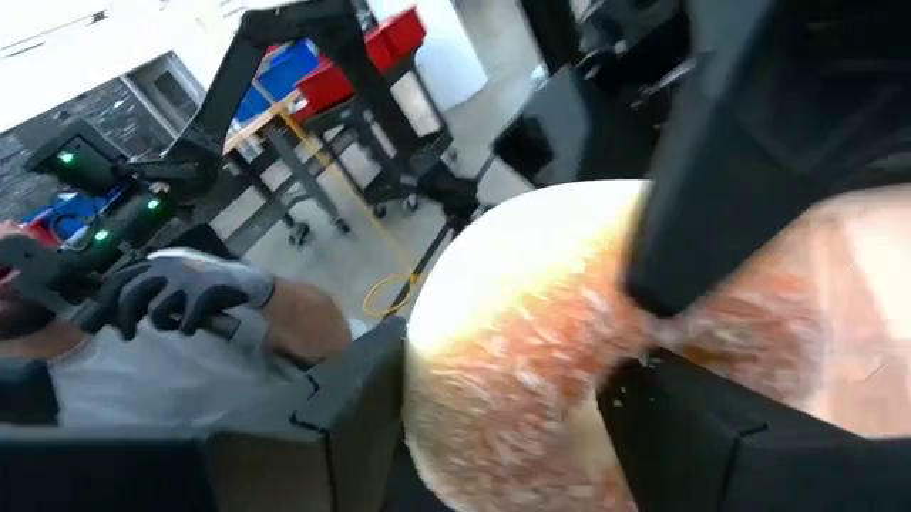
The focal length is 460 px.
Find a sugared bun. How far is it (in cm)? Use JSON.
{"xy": [527, 324], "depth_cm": 8.3}
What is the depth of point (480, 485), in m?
0.090
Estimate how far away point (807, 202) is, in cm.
9.0
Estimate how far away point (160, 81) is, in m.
3.915
